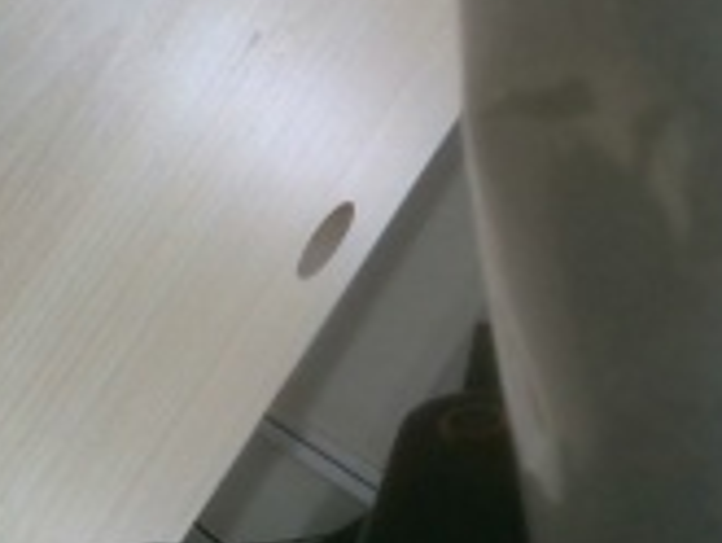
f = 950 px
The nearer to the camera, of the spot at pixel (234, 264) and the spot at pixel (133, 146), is the spot at pixel (133, 146).
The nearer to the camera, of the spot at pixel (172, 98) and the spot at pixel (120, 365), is the spot at pixel (172, 98).
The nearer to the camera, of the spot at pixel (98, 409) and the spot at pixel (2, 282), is the spot at pixel (2, 282).
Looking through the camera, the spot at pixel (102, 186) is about 33.5 cm away.
